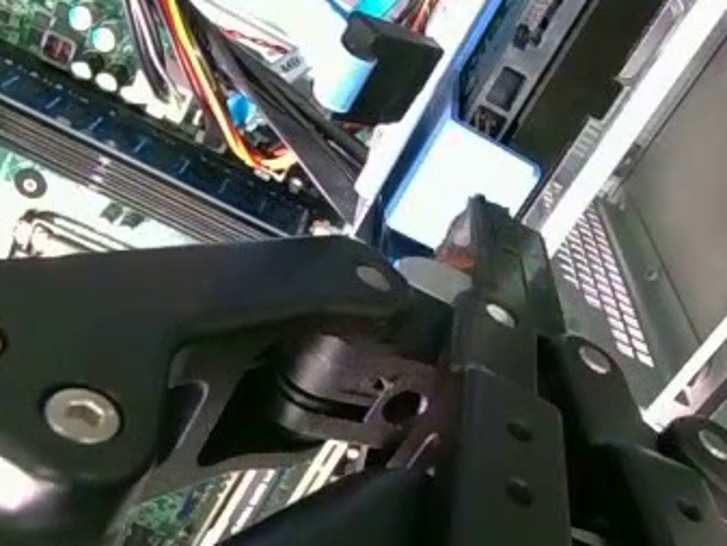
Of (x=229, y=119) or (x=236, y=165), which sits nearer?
(x=229, y=119)

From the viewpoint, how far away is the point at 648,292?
10.04 inches

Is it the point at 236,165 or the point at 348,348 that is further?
the point at 236,165

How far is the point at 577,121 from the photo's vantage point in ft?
0.558

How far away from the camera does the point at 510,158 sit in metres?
0.169

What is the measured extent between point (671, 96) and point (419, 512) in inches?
10.64

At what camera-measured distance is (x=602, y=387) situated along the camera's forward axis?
119mm

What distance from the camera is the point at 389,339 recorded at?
112 mm

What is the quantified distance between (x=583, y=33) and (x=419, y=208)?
47mm

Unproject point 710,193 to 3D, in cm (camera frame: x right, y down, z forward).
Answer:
(10.6, -2.4, 25.3)

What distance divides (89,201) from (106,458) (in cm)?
28.6

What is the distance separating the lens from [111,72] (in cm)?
30.7

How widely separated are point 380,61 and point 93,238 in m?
0.258

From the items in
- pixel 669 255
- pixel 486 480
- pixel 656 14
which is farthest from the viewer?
pixel 669 255

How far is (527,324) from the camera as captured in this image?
124 mm

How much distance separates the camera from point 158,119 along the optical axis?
30.8cm

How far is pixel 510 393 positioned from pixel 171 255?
0.136 ft

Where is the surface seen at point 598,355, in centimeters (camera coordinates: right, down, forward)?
(3.6, 1.2, 12.7)

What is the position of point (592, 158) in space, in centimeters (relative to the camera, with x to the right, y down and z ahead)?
(4.6, -2.3, 17.1)

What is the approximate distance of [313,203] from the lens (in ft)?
1.073

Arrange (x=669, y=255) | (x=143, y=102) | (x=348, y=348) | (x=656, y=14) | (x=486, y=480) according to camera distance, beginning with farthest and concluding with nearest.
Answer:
(x=143, y=102) > (x=669, y=255) > (x=656, y=14) > (x=348, y=348) > (x=486, y=480)

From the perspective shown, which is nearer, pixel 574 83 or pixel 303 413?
pixel 303 413

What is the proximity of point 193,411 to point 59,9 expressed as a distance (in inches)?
9.82
